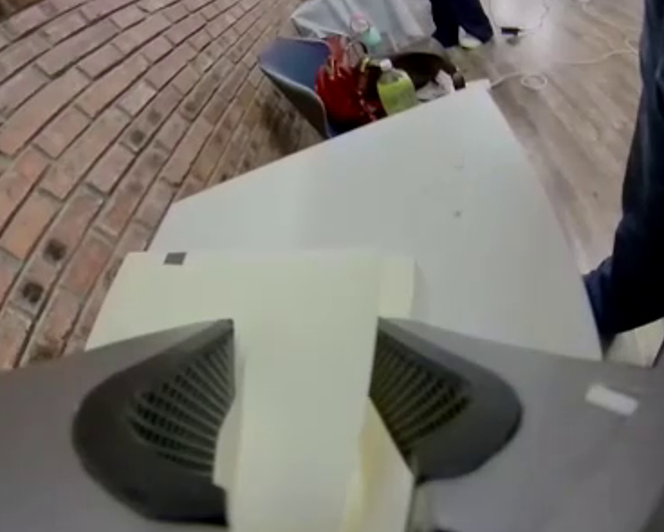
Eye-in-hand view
[request] How far is point (509, 82) from me, looking through this camera?
[reply] About 42.3 inches.
[request] Looking at this photo, what's the depth of point (421, 219)?
[reply] About 9.7 inches.
[request] Please report how much more distance separates the camera from point (459, 4) than from point (459, 357).
[reply] About 38.6 inches.
[request] is point (488, 195) further away than 20 inches from cam
(Y/N)
[reply] N.
[request] What distance is point (412, 237) from the camera at?
[reply] About 9.6 inches.
